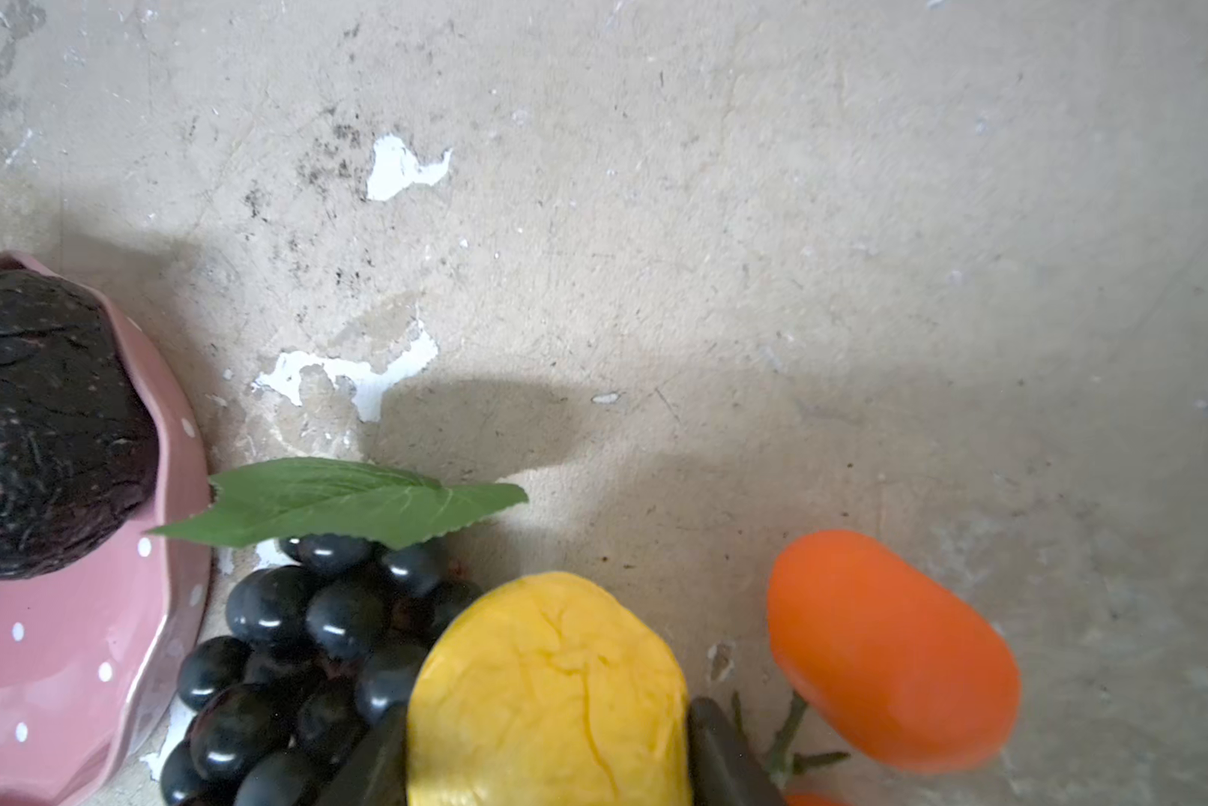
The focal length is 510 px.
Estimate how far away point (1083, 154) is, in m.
0.115
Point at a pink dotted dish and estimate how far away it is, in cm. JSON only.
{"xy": [46, 696], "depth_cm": 18.1}
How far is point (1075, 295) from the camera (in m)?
0.113
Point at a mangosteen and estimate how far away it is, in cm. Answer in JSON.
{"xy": [11, 439], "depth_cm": 12.8}
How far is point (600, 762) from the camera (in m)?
0.078
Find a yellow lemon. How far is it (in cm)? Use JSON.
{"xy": [551, 798], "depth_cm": 7.6}
